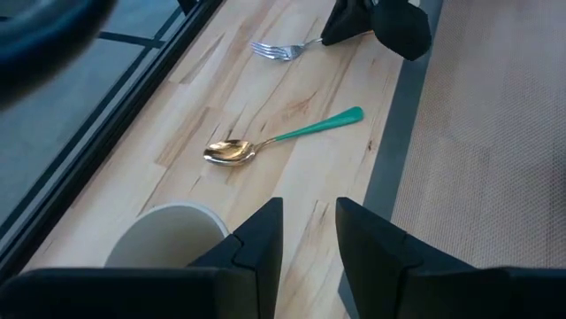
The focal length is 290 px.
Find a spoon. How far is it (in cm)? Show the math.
Position in the image: (233, 151)
Edge pixels: (205, 159), (362, 119)
Size in the image = sqrt((362 - 205)^2 + (159 - 119)^2) = 162 px
Physical size: about 17.3 cm
Distance = focal length * physical size / size in the image = 290 * 17.3 / 162 = 31.0 cm
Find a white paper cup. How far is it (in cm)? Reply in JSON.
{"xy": [172, 236], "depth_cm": 18.6}
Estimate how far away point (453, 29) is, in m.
0.328
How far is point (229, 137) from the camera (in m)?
0.328
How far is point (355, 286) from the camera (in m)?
0.085
